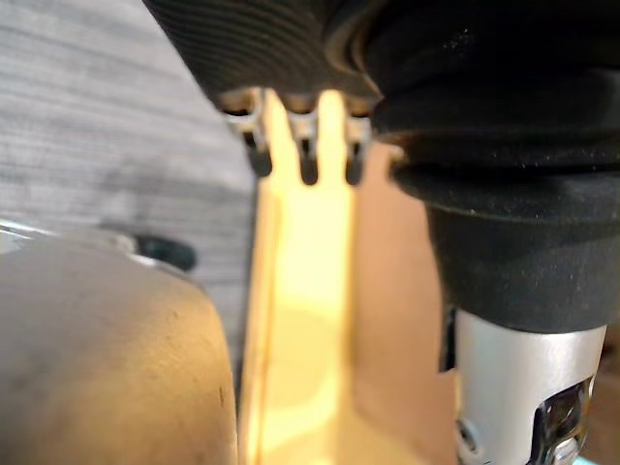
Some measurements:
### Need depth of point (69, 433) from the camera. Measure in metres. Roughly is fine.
0.08 m

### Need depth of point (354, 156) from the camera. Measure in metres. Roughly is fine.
0.16 m

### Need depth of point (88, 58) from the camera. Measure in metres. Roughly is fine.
0.47 m

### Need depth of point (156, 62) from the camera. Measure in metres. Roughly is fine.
0.53 m

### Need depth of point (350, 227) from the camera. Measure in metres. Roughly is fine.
0.50 m

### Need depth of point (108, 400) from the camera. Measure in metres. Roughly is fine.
0.09 m

